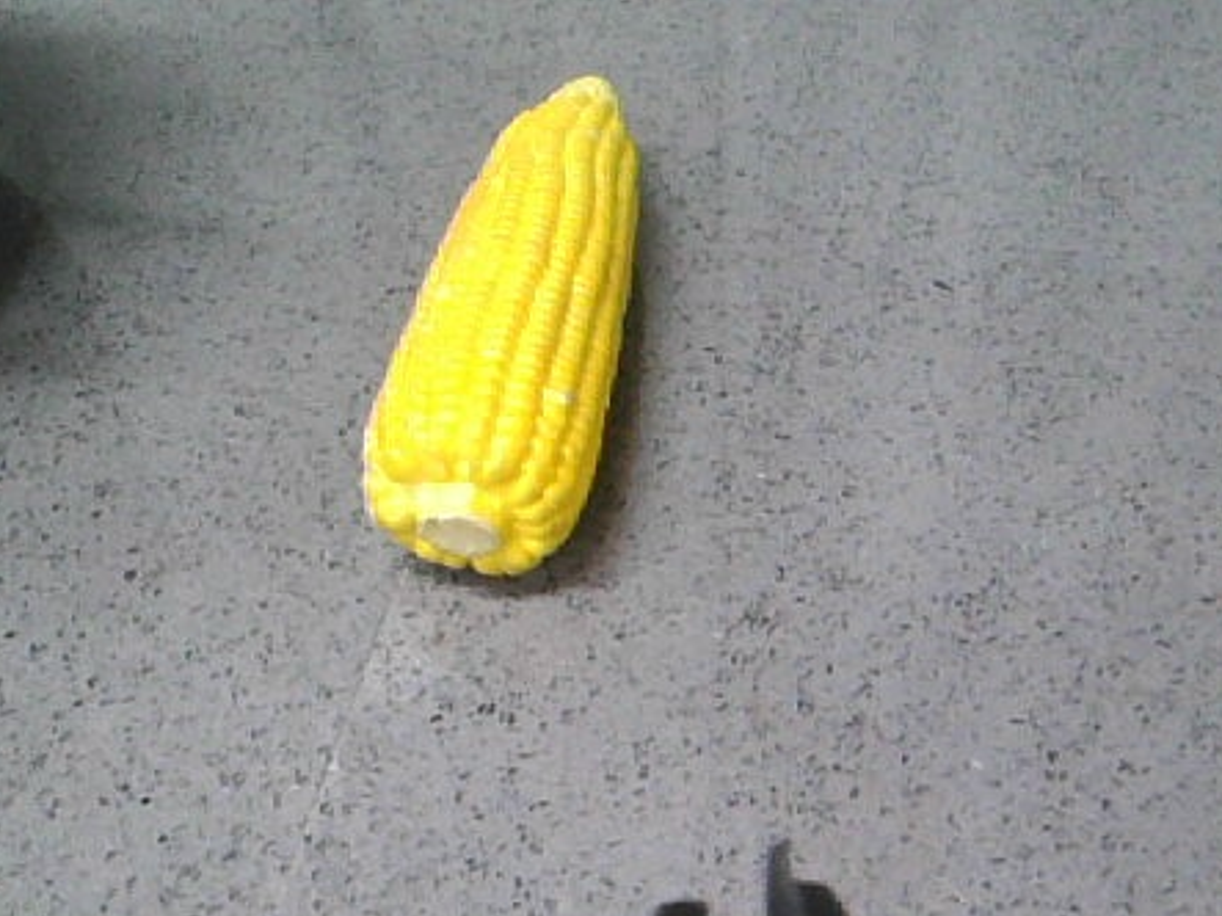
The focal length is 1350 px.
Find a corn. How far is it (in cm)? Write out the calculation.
Position in the image: (484, 440)
Edges: (419, 292), (618, 349)
Size in pixels = √((618 − 419)² + (349 − 292)²) = 207 px
Physical size ≈ 4.8 cm
Distance from the camera = focal length × physical size ÷ size in pixels = 1350 × 4.8 ÷ 207 = 31.3 cm
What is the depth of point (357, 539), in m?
0.330
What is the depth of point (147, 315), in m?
0.382
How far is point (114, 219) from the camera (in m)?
0.410
